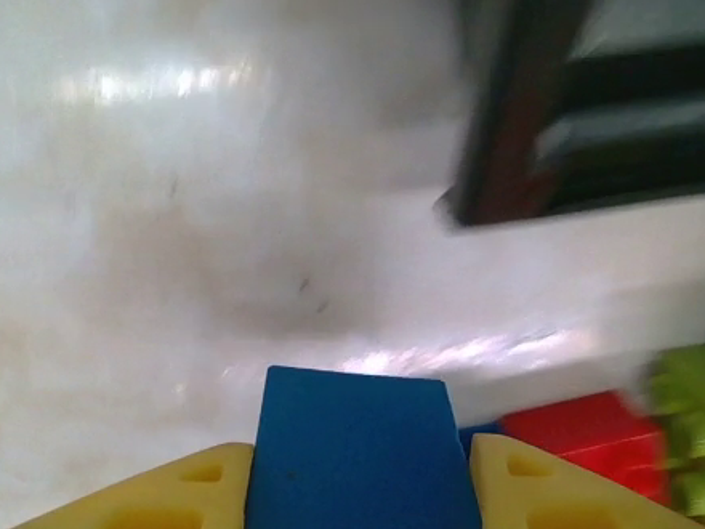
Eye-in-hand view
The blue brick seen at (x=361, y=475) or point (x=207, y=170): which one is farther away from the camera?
Point (x=207, y=170).
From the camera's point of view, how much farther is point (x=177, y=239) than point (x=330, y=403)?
About 4.6 cm.
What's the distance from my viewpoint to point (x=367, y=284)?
About 14.7 cm.
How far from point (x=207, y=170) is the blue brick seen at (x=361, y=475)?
About 7.9 cm.
